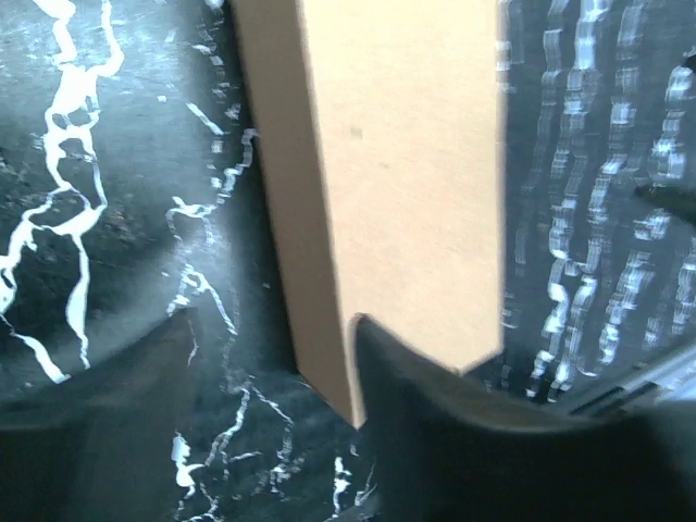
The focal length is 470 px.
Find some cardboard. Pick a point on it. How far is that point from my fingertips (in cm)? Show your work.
Where the fingertips would meet: pixel (271, 321), depth ≈ 14.9 cm
Cardboard: pixel (372, 76), depth ≈ 16.0 cm
Ahead = object depth - fingertip depth = 16.0 - 14.9 = 1.1 cm
Right of the fingertips ≈ 3.4 cm
Down from the fingertips ≈ -8.2 cm
Distance = sqrt(ahead^2 + right^2 + down^2) = sqrt(1.1^2 + 3.4^2 + (-8.2)^2) = 8.9 cm
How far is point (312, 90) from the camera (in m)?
0.15
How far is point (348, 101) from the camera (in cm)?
15.8
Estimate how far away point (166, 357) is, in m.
0.12
